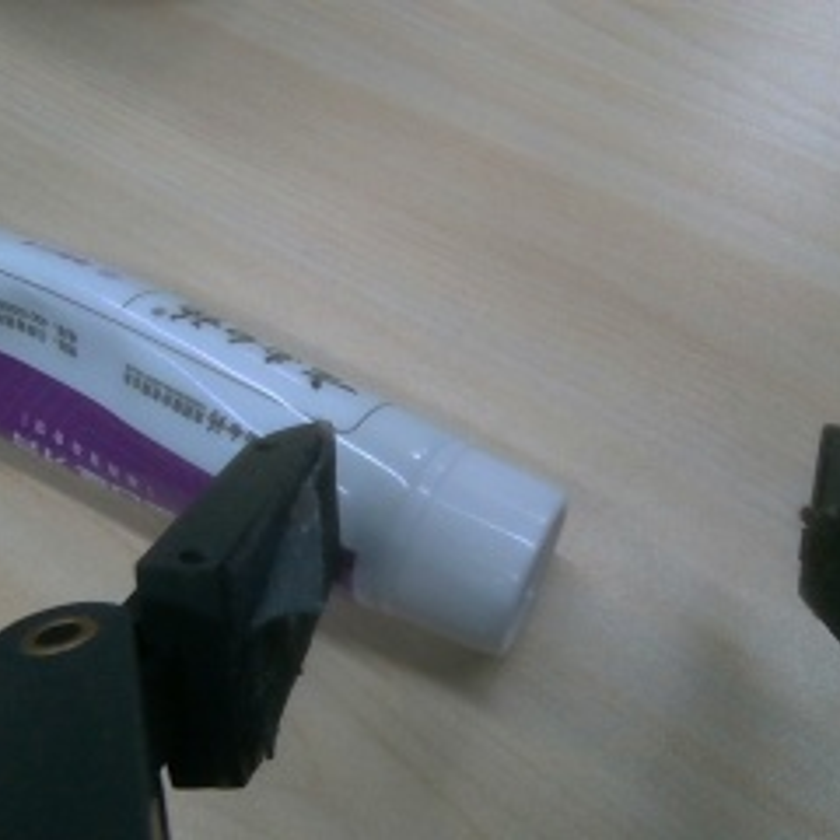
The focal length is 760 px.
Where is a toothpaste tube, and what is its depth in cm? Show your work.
Pixel: (85, 362)
Edges: (105, 482), (187, 304)
Size in pixels = sqrt((187 - 105)^2 + (482 - 304)^2) = 196 px
Actual size: about 3.3 cm
Depth = focal length * actual size / size in pixels = 760 * 3.3 / 196 = 12.8 cm
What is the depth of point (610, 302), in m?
0.16
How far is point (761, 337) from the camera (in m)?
0.15
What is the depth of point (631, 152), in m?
0.17
